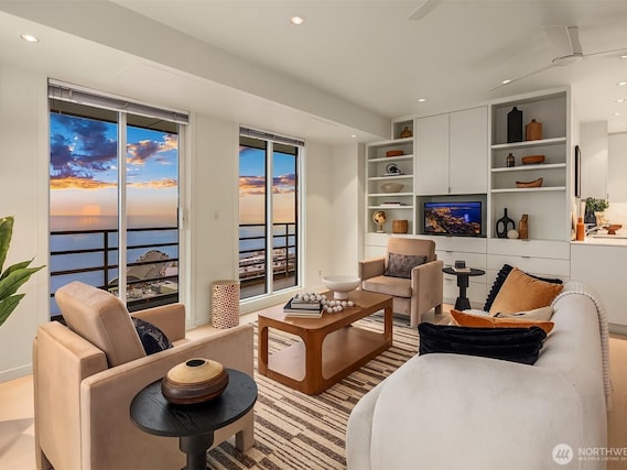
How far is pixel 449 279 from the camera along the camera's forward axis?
16.7ft

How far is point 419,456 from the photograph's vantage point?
111 cm

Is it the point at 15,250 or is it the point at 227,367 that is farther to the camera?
the point at 15,250

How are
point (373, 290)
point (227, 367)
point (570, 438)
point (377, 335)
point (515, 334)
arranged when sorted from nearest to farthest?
point (570, 438), point (515, 334), point (227, 367), point (377, 335), point (373, 290)

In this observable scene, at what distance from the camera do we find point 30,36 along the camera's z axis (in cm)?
225

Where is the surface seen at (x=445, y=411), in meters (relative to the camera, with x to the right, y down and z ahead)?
(0.40, 0.53, 1.10)

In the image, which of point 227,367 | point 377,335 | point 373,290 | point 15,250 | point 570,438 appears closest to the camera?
point 570,438

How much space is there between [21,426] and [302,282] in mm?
3876

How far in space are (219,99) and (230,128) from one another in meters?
0.83

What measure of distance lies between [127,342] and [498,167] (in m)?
4.95

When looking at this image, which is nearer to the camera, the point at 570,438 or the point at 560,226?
the point at 570,438

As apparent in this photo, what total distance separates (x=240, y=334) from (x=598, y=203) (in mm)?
6718

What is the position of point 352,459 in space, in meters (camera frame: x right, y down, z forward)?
(0.13, 0.77, 1.25)

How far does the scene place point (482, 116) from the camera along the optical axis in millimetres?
4813

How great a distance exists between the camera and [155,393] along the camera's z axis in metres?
1.39

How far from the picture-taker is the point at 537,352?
1.31 m

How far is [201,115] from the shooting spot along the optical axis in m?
4.01

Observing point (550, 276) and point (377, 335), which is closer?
point (377, 335)

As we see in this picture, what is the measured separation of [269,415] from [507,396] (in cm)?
165

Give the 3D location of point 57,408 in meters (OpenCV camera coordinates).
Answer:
(-1.10, 0.75, 1.51)

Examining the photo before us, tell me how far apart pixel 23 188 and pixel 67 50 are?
114cm

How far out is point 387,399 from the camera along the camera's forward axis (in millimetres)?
1193

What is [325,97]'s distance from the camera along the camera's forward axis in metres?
4.33
